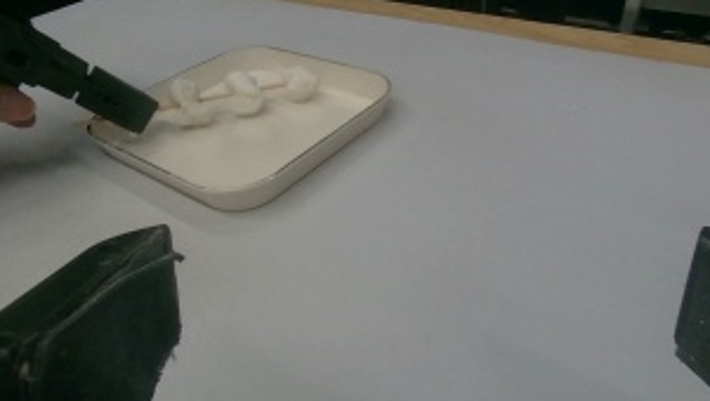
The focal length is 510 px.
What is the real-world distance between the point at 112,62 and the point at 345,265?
33.5 centimetres

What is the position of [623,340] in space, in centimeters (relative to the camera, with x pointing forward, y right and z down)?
(18.5, 10.0, 5.2)

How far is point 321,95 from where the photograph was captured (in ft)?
1.188

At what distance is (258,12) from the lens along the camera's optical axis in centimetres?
52.5

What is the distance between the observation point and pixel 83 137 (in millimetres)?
344

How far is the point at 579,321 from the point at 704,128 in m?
0.176

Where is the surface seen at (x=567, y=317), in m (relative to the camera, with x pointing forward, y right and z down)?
(0.195, 0.083, 0.046)

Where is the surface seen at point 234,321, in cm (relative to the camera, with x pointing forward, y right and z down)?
(21.0, -4.9, 5.0)

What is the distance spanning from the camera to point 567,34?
18.46 inches

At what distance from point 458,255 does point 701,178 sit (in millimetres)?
139

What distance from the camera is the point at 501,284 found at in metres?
0.212

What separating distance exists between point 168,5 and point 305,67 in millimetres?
283

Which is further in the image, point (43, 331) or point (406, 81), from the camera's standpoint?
point (406, 81)

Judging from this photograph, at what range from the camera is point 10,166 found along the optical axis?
1.064ft

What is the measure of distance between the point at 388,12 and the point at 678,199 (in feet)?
1.275

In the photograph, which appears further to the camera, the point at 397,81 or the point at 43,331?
the point at 397,81

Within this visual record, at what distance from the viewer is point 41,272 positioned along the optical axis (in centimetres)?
24.3

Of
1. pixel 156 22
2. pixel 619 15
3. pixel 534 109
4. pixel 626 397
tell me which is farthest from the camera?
pixel 619 15

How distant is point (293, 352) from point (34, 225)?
0.171 meters

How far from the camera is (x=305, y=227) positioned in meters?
0.252

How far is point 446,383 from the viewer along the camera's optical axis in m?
0.178

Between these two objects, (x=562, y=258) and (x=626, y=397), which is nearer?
(x=626, y=397)

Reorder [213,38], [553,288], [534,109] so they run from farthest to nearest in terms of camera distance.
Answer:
1. [213,38]
2. [534,109]
3. [553,288]
